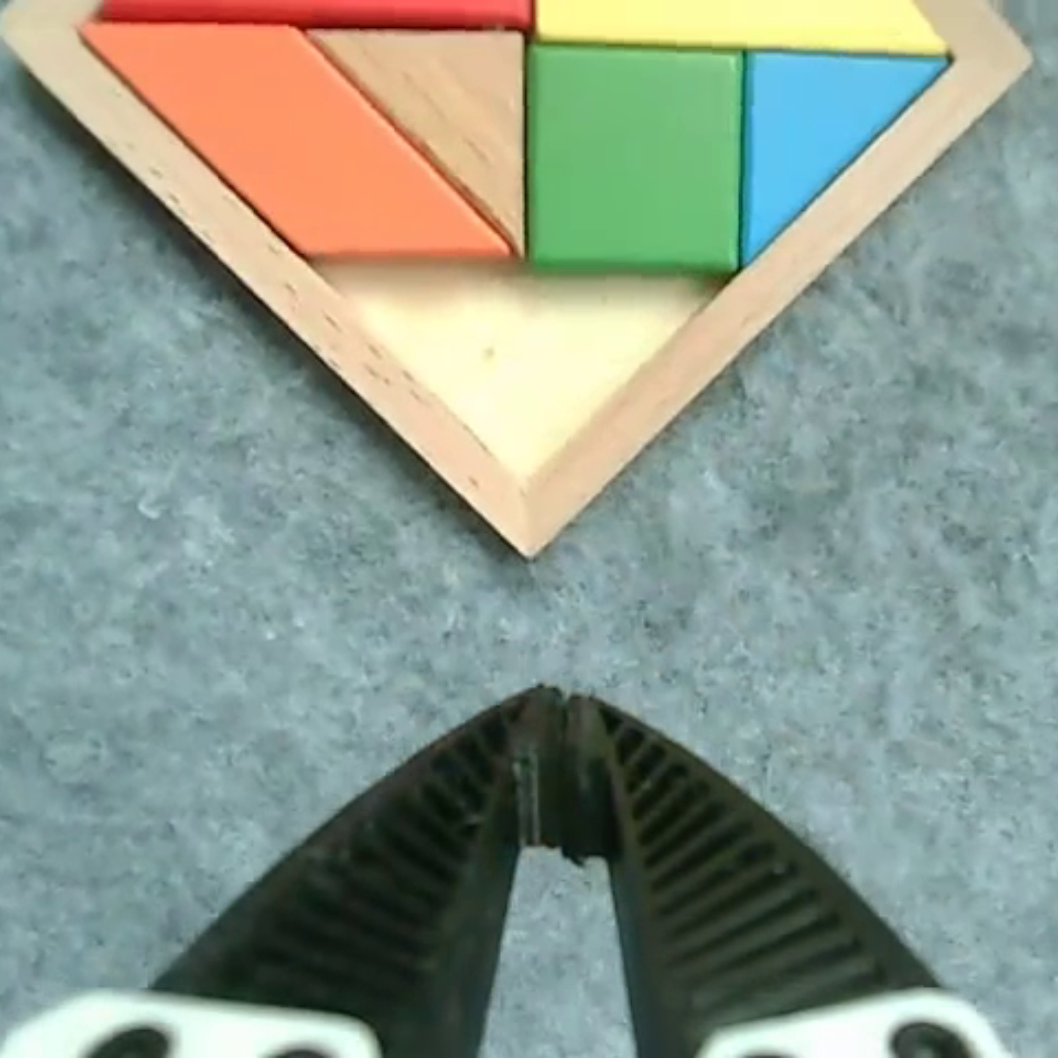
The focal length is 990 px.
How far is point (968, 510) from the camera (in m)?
0.185
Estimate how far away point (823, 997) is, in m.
0.079
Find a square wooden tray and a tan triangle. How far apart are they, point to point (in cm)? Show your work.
Square wooden tray: pixel (525, 384), depth ≈ 17.6 cm
Tan triangle: pixel (446, 87), depth ≈ 16.0 cm
Offset in the image plane ≈ 4.7 cm
Depth offset = 17.6 - 16.0 = 1.6 cm
Distance = √(offset in the image plane² + depth offset²) = √(4.7² + 1.6²) = 5.0 cm
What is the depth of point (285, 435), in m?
0.177
